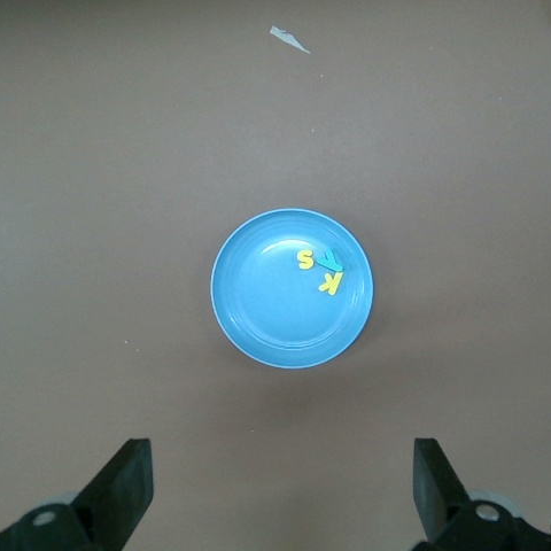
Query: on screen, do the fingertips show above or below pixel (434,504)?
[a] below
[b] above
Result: b
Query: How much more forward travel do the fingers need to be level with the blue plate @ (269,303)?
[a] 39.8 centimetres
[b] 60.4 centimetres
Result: a
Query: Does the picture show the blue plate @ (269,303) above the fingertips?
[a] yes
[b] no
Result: a
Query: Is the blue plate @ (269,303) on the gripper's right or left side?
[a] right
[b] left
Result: b
